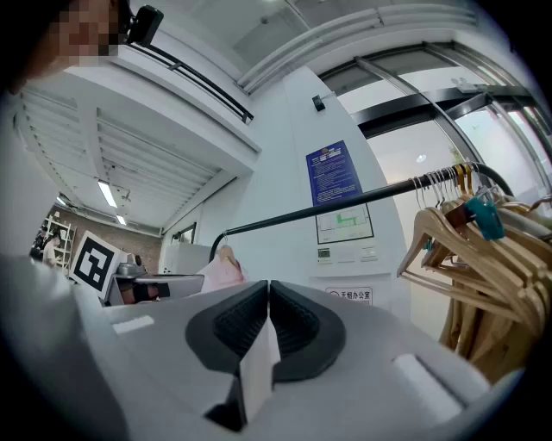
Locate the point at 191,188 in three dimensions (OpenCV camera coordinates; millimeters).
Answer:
(-1454, -525, 2050)

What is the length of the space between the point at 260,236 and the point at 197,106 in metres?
1.290

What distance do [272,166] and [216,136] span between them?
0.603 m

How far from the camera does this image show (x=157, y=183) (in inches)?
71.20

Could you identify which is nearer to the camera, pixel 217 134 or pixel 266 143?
pixel 217 134

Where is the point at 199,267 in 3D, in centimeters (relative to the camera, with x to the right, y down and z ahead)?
(-70.9, 47.3, 109.7)

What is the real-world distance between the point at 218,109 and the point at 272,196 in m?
1.000

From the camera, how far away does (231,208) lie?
4.715 feet

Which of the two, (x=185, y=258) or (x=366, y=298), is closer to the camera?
(x=366, y=298)

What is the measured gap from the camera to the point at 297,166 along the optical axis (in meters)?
0.967

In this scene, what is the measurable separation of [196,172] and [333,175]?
1.837 metres

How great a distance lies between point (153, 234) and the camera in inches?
169.57

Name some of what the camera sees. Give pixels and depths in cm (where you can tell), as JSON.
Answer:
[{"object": "rail", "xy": [345, 203], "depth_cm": 26.6}, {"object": "cloth", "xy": [223, 274]}]

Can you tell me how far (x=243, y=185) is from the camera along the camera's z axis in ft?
4.582

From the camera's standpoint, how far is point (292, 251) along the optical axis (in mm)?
795

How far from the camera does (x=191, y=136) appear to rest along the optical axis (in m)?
0.890

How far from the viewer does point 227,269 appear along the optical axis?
1.626ft

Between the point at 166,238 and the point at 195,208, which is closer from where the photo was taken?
the point at 195,208
